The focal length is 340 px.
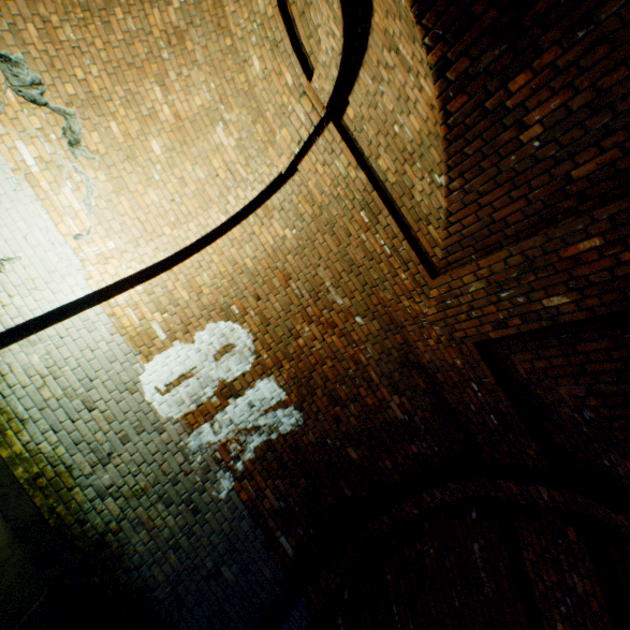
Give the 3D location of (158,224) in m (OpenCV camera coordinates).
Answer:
(-2.25, -1.30, 4.88)

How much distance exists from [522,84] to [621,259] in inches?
57.1

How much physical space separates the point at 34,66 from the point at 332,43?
13.0 feet

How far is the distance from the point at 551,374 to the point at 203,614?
4.76 m

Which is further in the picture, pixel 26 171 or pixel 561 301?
pixel 26 171

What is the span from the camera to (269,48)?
364cm

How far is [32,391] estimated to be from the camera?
3926mm

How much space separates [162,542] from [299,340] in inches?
117

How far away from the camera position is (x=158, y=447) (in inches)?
173

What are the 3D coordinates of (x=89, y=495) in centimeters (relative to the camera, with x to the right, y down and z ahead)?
(-255, 203, 395)

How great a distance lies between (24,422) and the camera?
383 centimetres

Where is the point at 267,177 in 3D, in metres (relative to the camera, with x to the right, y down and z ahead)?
(-0.61, -1.79, 4.41)

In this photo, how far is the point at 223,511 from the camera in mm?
4572

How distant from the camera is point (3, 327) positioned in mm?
3764

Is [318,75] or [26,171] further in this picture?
[26,171]

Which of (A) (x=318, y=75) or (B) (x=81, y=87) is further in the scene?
(B) (x=81, y=87)

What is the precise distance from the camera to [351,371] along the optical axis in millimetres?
5075

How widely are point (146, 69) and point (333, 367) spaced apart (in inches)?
189

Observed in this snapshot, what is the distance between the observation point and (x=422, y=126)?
2697 millimetres

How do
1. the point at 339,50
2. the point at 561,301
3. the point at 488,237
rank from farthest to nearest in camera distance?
1. the point at 488,237
2. the point at 561,301
3. the point at 339,50

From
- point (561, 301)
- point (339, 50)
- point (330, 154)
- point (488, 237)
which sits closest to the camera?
point (339, 50)

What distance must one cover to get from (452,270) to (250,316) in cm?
286

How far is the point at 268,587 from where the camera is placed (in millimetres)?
4615
